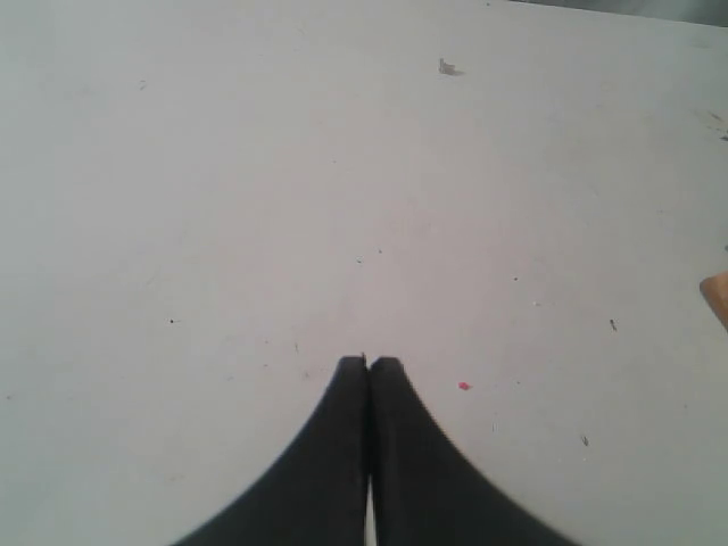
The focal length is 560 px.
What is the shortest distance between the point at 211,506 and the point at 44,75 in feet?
1.273

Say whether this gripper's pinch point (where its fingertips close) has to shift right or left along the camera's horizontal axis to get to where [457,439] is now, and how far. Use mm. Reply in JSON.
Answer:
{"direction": "right", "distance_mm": 40}

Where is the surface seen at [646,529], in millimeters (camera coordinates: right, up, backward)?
(114, -113, -226)

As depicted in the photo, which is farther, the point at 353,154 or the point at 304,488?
the point at 353,154

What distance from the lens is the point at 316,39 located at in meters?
0.544

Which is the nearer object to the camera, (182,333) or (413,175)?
(182,333)

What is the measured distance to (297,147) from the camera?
40.6 centimetres

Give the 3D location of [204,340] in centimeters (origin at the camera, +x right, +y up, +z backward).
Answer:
(-7.8, -4.6, -27.5)

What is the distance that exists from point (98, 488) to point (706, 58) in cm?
64.6

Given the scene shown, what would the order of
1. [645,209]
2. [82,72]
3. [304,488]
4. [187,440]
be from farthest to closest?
[82,72] > [645,209] > [187,440] > [304,488]

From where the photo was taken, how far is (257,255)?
32.1 cm

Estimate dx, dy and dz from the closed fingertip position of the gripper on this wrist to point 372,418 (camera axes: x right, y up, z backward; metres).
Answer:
(0.000, 0.004, 0.029)

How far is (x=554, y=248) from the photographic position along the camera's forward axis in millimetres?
346

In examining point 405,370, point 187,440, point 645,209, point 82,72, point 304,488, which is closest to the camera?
point 304,488

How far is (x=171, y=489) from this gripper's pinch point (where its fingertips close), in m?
0.144

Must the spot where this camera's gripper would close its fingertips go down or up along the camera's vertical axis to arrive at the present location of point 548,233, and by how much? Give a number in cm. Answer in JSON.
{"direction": "up", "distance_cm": 4.1}

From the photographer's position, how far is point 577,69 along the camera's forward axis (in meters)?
0.535

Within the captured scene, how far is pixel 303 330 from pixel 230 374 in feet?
0.138

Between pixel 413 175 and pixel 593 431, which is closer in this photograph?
pixel 593 431

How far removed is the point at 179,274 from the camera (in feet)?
1.003

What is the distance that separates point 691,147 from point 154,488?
44.4 centimetres

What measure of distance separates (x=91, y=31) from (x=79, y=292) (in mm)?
334

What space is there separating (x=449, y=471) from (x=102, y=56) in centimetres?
51.1

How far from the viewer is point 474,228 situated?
35.5 cm

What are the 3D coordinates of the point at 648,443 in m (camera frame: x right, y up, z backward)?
(0.129, -0.088, -0.255)

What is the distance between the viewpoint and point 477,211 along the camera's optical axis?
367mm

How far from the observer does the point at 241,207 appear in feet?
1.154
